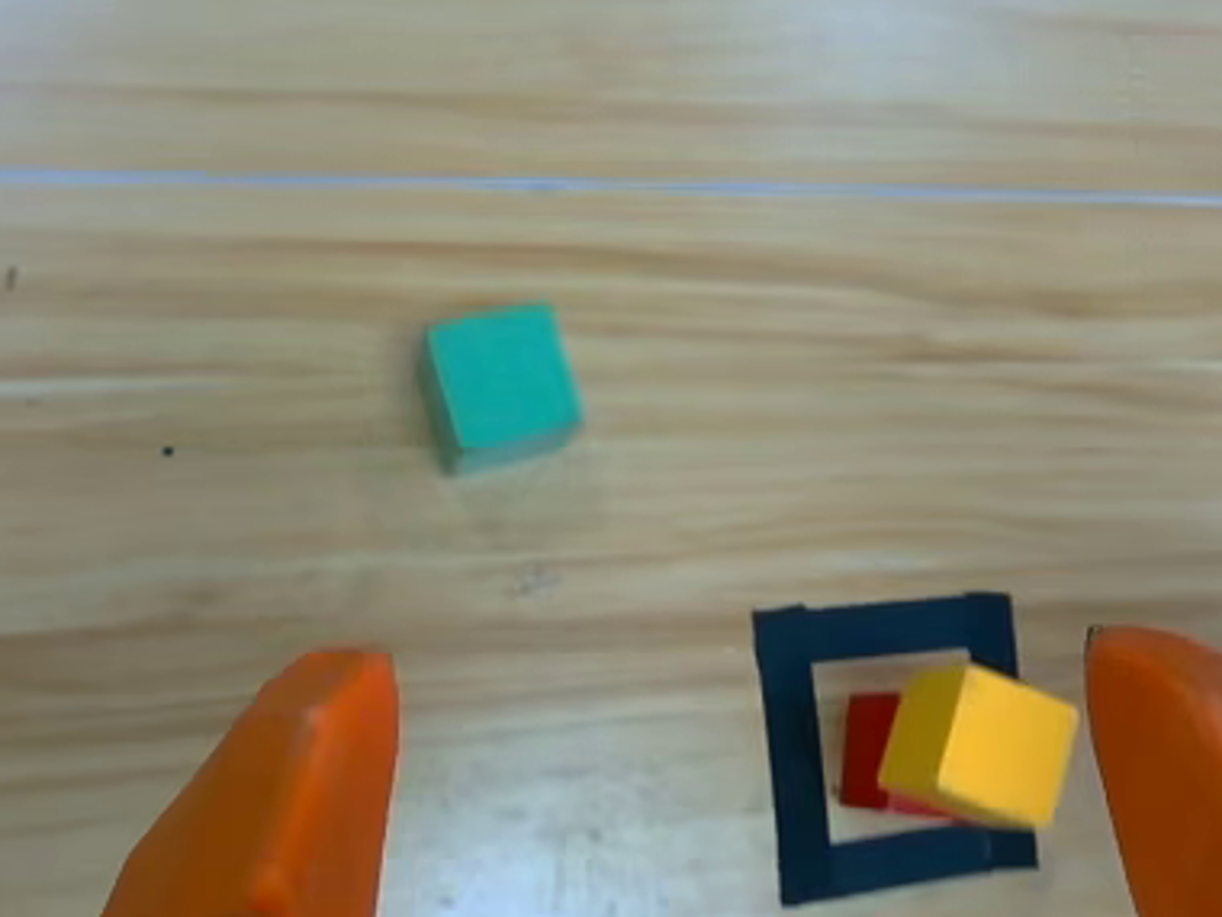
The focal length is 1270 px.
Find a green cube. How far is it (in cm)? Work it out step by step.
Pixel: (493, 374)
Edges: (479, 316), (520, 459)
Apparent span = √((520 - 479)² + (459 - 316)²) = 149 px
Physical span ≈ 4.5 cm
Depth = focal length · physical span / apparent span = 1270 · 4.5 / 149 = 38.4 cm
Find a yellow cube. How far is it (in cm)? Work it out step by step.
Pixel: (979, 748)
Edges: (898, 717), (1066, 773)
Apparent span = √((1066 - 898)² + (773 - 717)²) = 177 px
Physical span ≈ 5.3 cm
Depth = focal length · physical span / apparent span = 1270 · 5.3 / 177 = 38.0 cm
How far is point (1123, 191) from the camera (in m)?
0.51
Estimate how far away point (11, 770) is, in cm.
37.8
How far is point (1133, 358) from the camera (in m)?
0.50
